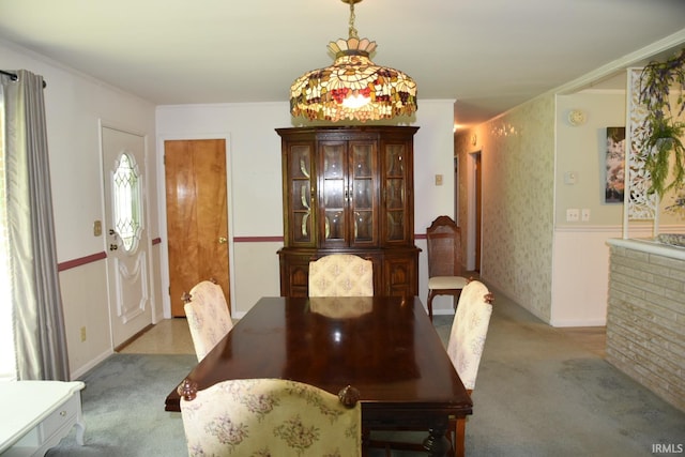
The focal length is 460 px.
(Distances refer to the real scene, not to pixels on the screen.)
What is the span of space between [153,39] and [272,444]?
100 inches

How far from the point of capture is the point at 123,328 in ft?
13.6

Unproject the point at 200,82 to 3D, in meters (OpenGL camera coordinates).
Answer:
(-1.20, 1.23, -3.91)

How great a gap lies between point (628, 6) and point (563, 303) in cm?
287

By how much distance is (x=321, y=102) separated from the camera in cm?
196

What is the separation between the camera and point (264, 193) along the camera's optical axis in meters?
4.92

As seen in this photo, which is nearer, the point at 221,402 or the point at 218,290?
the point at 221,402

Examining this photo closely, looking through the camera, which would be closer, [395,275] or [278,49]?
[278,49]

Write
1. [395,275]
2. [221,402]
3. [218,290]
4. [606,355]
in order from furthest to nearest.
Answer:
[395,275] → [606,355] → [218,290] → [221,402]

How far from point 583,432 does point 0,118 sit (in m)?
3.77

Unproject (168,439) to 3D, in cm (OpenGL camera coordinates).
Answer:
(-95, -116, -254)

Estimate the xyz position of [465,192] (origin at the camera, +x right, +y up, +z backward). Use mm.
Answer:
(2034, 604, -7676)

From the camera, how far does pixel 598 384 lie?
3.17 m

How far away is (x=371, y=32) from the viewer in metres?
2.75

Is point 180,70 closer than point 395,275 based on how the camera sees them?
Yes

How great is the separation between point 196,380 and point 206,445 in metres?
0.50

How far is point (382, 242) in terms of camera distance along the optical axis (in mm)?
4469

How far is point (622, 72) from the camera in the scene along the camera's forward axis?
3.57m

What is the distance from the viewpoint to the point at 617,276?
3.47 m

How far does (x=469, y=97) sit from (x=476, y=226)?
9.83 ft

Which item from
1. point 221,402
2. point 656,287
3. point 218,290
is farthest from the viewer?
point 656,287

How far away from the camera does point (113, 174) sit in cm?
403

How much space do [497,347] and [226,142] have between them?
332cm
